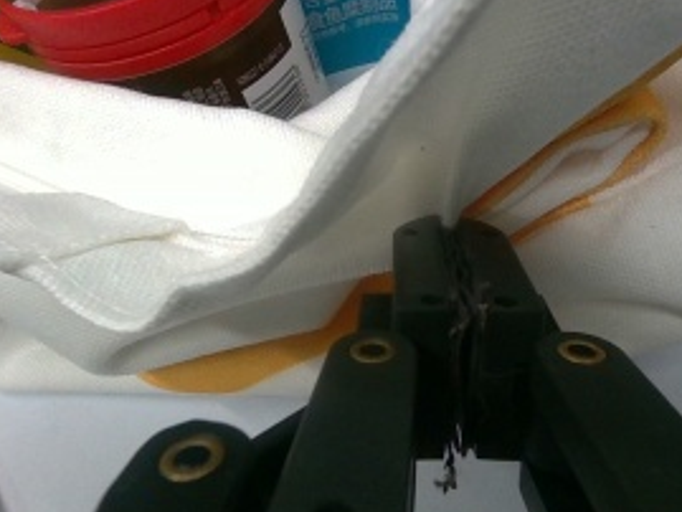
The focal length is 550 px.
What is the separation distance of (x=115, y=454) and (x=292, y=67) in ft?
0.34

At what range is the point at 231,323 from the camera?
0.12m

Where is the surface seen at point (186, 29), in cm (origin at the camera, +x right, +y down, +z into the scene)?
(-3.1, -4.6, 11.3)

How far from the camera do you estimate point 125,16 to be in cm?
10.8

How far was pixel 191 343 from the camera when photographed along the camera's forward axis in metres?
0.12

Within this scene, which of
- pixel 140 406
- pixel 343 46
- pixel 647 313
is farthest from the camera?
pixel 343 46

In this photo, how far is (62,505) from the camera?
134mm

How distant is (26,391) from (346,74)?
0.449 ft

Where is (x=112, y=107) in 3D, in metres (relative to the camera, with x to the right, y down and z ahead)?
(-0.043, -0.029, 0.109)

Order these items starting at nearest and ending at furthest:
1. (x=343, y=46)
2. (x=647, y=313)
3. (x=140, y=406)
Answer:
(x=647, y=313), (x=140, y=406), (x=343, y=46)

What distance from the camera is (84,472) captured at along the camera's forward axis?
0.455 ft

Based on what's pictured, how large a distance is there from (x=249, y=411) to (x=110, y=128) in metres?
0.07

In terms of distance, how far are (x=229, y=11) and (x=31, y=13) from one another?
3.8 cm

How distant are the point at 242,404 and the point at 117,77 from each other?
0.08 metres

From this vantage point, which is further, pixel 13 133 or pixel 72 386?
pixel 72 386

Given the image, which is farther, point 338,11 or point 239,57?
point 338,11

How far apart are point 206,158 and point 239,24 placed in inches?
1.30

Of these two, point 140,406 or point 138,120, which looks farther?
point 140,406

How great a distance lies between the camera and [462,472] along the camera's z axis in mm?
111

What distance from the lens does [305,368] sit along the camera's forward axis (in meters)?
0.11

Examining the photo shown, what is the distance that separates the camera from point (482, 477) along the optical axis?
0.372 ft

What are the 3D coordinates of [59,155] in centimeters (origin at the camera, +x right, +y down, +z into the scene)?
(-5.5, -2.0, 11.2)

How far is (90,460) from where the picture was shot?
140 mm
